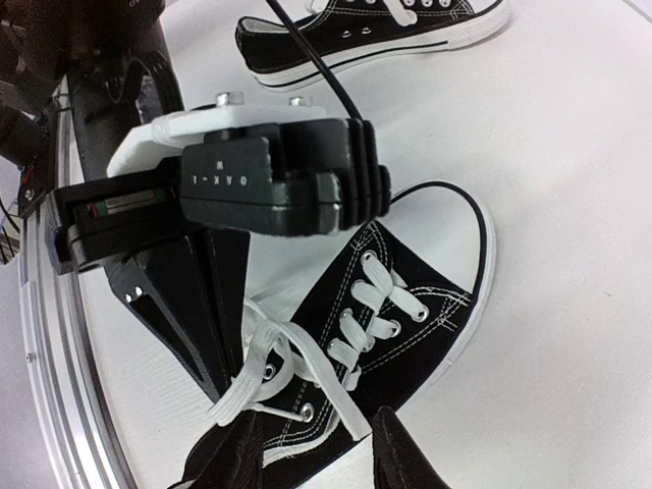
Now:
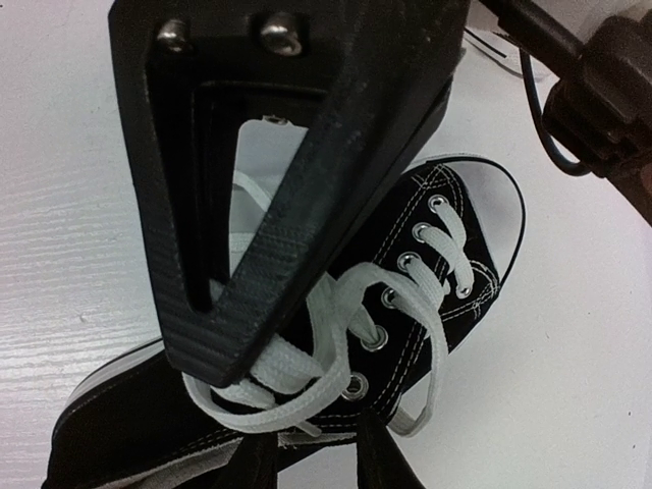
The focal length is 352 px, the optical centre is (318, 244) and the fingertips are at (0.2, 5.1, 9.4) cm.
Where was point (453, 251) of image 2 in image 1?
[375, 296]
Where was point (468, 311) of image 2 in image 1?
[435, 328]
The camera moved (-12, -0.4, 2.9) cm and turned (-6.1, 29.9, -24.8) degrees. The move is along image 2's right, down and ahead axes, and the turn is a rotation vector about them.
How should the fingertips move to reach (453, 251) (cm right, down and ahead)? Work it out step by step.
Match in image 1: (375, 296)
Lens distortion: small
Corrected for the turn = (375, 296) rotated by (6.1, -29.9, 24.8) degrees = (170, 239)
Shift in x = 170 − 453 = -283 px
Pixels from centre = 170 − 318 = -148 px
Depth = (focal length × move right − pixels from centre × move ahead) ÷ shift = (352 × (-12) − (-148) × 2.9) ÷ (-283) = (-4224 − (-429.2)) ÷ (-283) = -3794.8 ÷ (-283) = 13.4 cm
Right of the camera ≈ 5.4 cm
Down from the camera ≈ 0.2 cm
Offset = (right, down, depth) − fingertips = (5.4, 0.2, 13.4) − (0.2, 5.1, 9.4) = (5.2, -4.9, 4.0) cm
Between the fingers? no
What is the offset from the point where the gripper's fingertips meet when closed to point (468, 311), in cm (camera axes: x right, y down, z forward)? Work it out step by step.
Match in image 1: (435, 328)
Lens distortion: significant, but it mostly cancels in the depth
Corrected for the turn = (435, 328) rotated by (6.1, -29.9, 24.8) degrees = (214, 289)
Shift in x = 214 − 468 = -254 px
Pixels from centre = 214 − 318 = -104 px
Depth = (focal length × move right − pixels from centre × move ahead) ÷ shift = (352 × (-12) − (-104) × 2.9) ÷ (-254) = (-4224 − (-301.6)) ÷ (-254) = -3922.4 ÷ (-254) = 15.4 cm
Right of the camera ≈ 7.1 cm
Down from the camera ≈ 3.1 cm
Offset = (right, down, depth) − fingertips = (7.1, 3.1, 15.4) − (0.2, 5.1, 9.4) = (6.9, -2.0, 6.0) cm
Between the fingers? no
